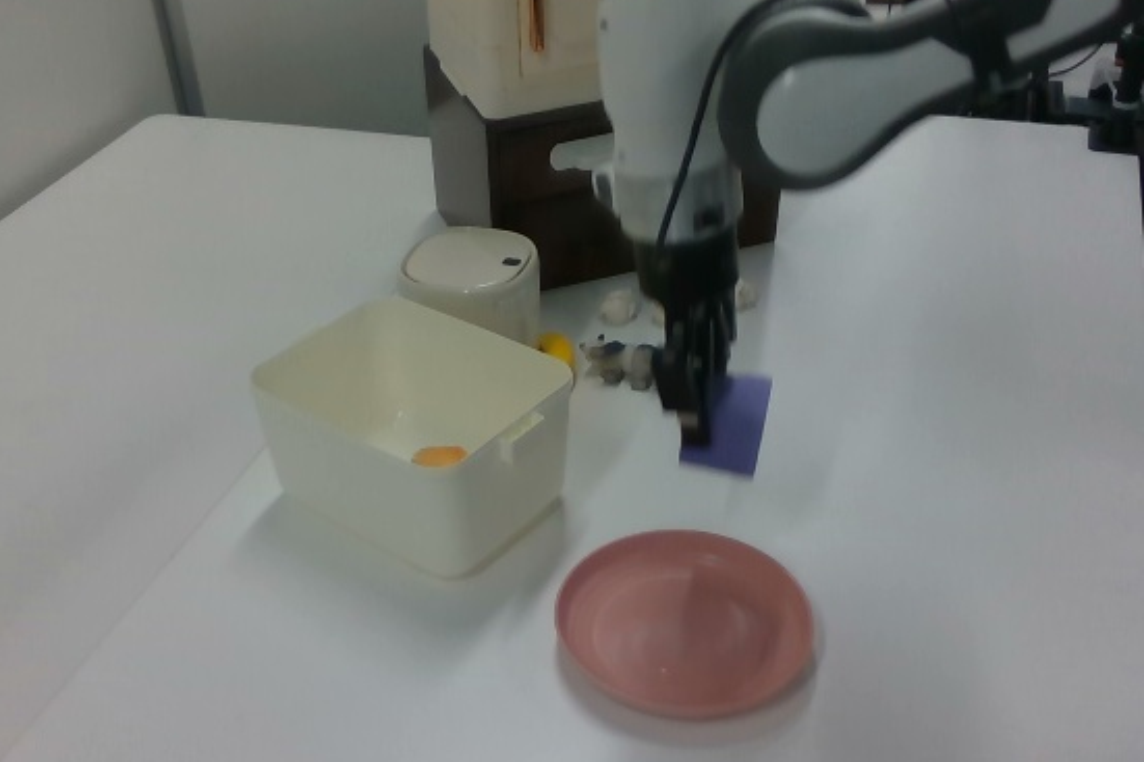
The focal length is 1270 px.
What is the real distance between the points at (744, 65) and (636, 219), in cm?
16.2
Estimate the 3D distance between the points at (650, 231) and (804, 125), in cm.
16.9
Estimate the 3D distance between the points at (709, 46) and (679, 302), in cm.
18.2
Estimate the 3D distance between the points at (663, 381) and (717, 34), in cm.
24.5
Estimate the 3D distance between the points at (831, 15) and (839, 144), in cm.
8.5
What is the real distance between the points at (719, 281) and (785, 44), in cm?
21.0
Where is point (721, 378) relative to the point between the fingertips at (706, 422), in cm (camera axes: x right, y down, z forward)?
1.2, -3.5, 0.4
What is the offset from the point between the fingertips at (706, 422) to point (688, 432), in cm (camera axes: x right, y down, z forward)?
-2.1, 0.8, -3.5
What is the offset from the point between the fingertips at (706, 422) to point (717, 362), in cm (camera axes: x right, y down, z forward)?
0.8, -4.8, -0.2
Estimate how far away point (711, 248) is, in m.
0.892
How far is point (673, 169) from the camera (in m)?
0.853
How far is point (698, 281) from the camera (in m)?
0.902
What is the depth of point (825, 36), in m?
0.727
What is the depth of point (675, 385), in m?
0.923
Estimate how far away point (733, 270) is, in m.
0.915
